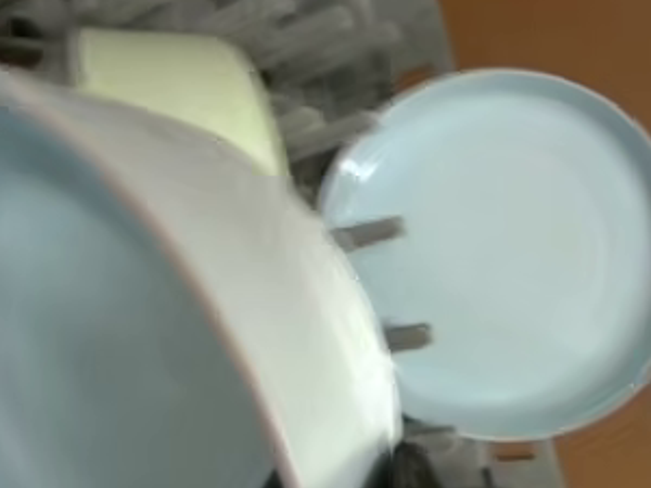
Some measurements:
Question: Which is the closer of the two, the point at (x=96, y=441) or the point at (x=393, y=20)?
Answer: the point at (x=96, y=441)

Question: depth of the point at (x=365, y=3)
Measure in metres.
Answer: 0.436 meters

Question: Tell me the distance between the point at (x=537, y=374) and the point at (x=450, y=68). Measure in metres.
Answer: 0.193 meters

Question: In this picture, how far from the camera is the point at (x=300, y=103), in metres?
Answer: 0.430 meters

Question: What's the depth to the point at (x=450, y=68), in metres?
Answer: 0.432 meters

Question: i need the depth for the point at (x=304, y=57)
Measure in metres.
Answer: 0.408 meters

